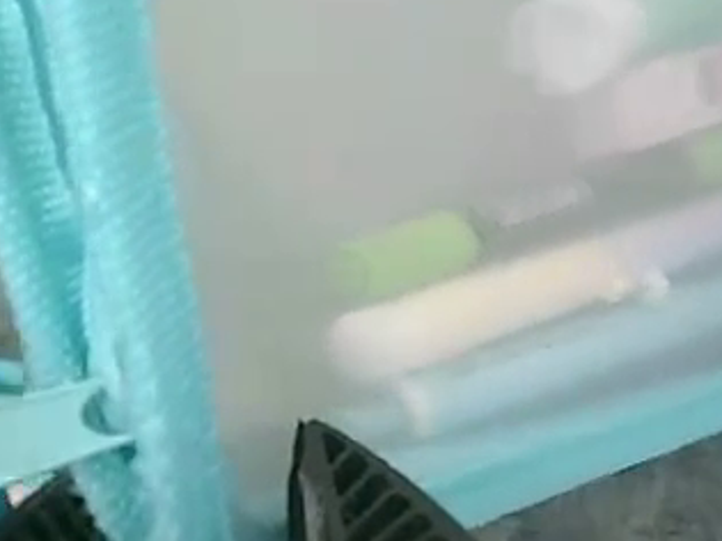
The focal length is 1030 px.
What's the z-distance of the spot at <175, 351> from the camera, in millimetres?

Roughly 115 millimetres from the viewpoint.

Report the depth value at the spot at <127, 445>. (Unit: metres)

It's 0.115 metres away.

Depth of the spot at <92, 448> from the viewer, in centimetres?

Looks like 11.1 centimetres.

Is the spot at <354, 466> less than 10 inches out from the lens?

yes

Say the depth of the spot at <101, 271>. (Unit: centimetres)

Close to 11.2 centimetres.

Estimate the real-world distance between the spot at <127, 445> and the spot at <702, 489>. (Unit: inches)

The distance is about 6.4 inches.

